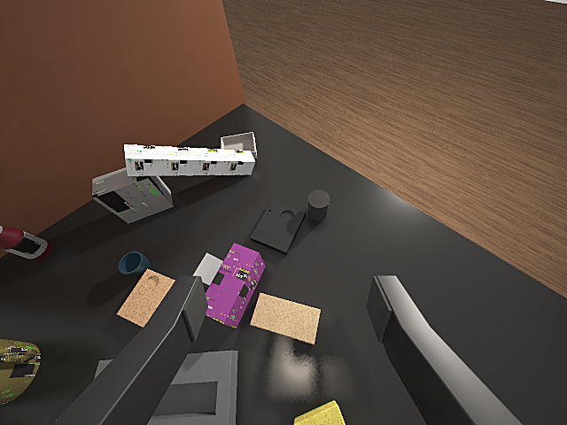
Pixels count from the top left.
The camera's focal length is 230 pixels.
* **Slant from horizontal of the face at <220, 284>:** 0°
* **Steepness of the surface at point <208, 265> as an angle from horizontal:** 25°
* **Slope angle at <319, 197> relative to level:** 0°
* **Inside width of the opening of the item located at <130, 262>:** 39 millimeters
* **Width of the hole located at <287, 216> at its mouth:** 30 millimeters
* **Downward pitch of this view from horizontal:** 59°
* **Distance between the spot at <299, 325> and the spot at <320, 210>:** 211 millimeters
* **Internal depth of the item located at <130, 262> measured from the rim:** 32 millimeters
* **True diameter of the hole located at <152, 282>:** 26 millimeters
